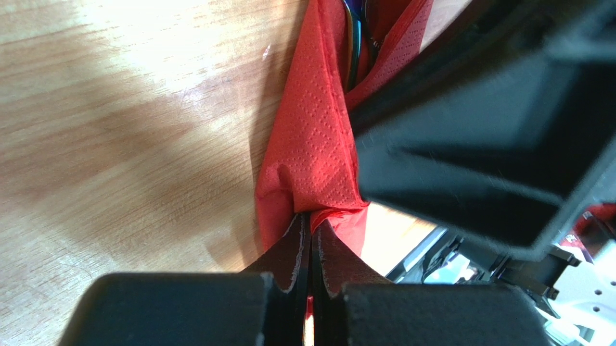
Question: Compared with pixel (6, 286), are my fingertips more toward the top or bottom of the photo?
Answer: top

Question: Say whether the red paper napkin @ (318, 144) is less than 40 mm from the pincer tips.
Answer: no

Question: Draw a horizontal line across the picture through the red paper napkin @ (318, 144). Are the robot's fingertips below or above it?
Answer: below

